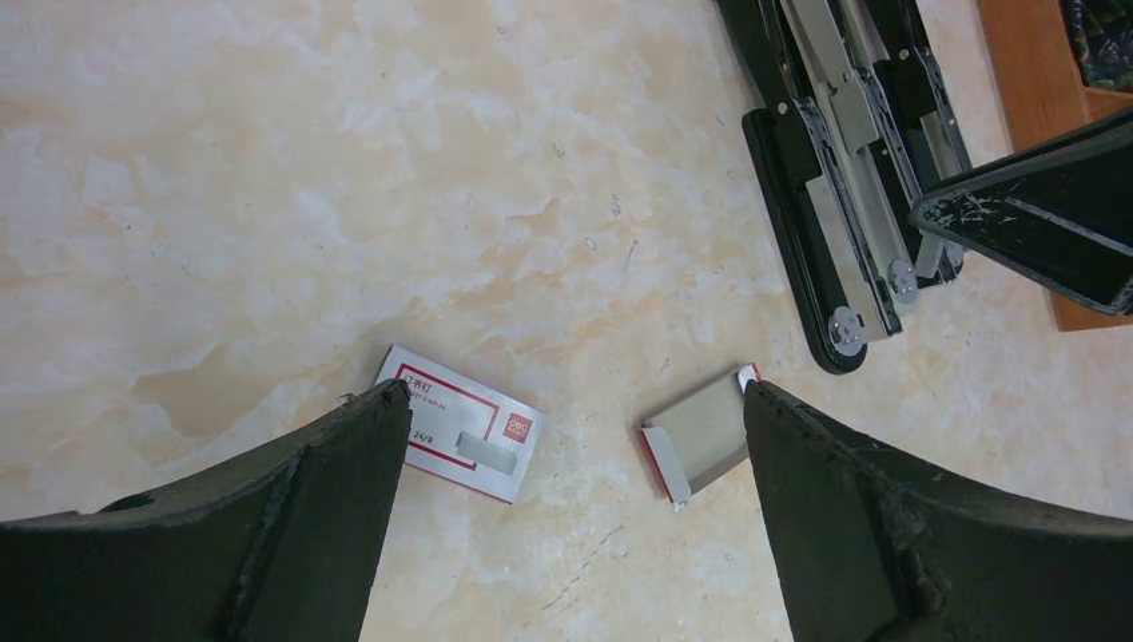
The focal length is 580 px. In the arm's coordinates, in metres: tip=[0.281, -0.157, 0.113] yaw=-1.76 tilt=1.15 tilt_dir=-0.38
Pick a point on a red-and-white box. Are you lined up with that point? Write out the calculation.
Red-and-white box: pixel (473, 428)
Spot straight below the gripper: (486, 418)
Error right in the image: about -0.005 m
Error up in the image: about -0.004 m
Image right, in the arm's axes = (cos(yaw), sin(yaw)) = (cos(-1.76), sin(-1.76)) = (-0.188, -0.982)
Image up, in the arm's axes = (-sin(yaw), cos(yaw)) = (0.982, -0.188)
Move = error right * image right + error up * image up = -0.005 * (-0.188, -0.982) + (-0.004) * (0.982, -0.188) = (-0.003, 0.006) m
Goal = tip + move = (0.281, -0.157) + (-0.003, 0.006) = (0.278, -0.151) m
Distance to move = sqrt((-0.003)^2 + 0.006^2) = 0.007 m
Lined up (within 0.02 m)? 0.007 < 0.02, so yes
